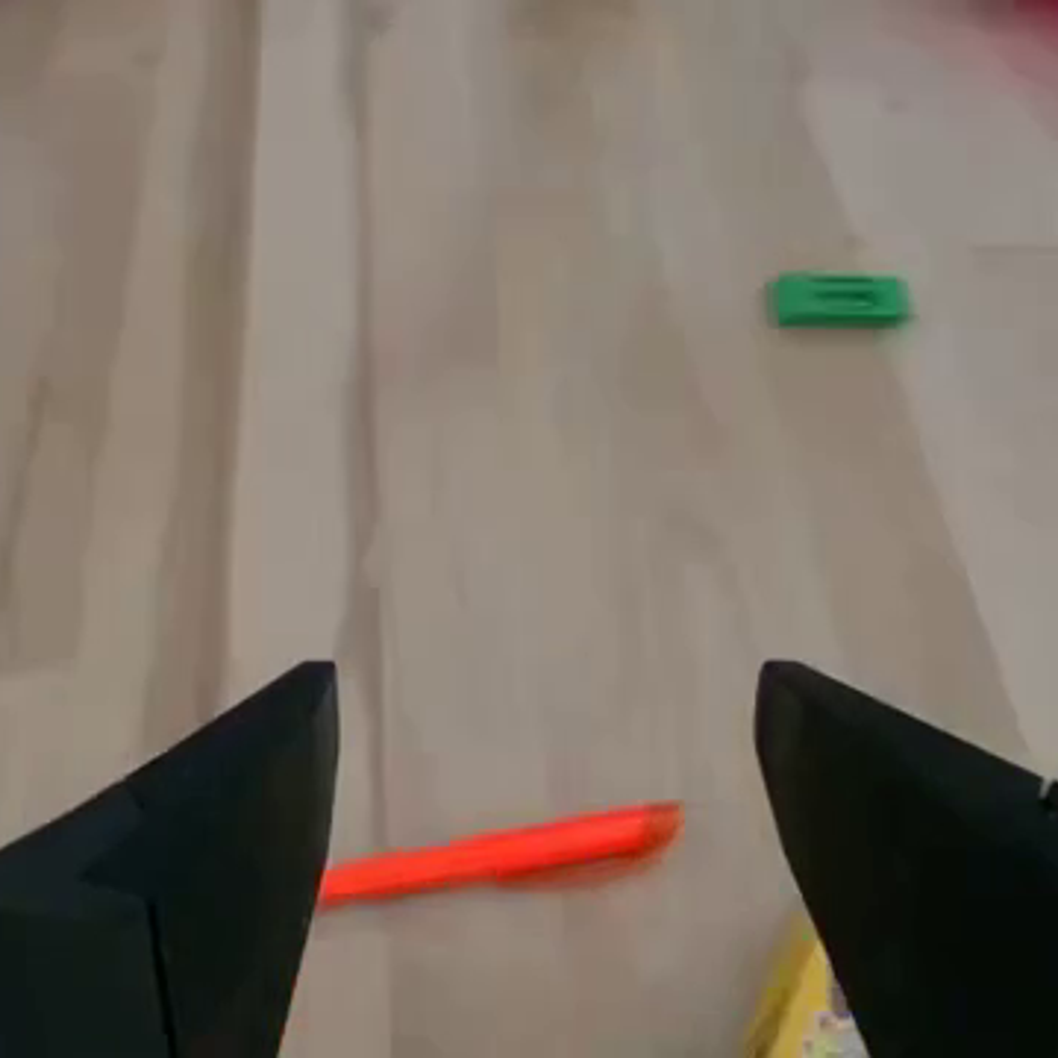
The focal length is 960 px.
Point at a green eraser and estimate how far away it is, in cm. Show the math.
Position in the image: (818, 298)
Edge pixels: (771, 301), (909, 301)
Size in the image = 909 - 771 = 138 px
True size ≈ 5.0 cm
Distance = focal length × true size / size in the image = 960 × 5.0 / 138 = 34.8 cm
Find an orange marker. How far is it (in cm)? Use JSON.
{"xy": [609, 836], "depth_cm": 25.4}
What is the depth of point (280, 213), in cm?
37.5
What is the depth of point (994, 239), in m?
0.367
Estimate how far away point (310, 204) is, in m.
0.378
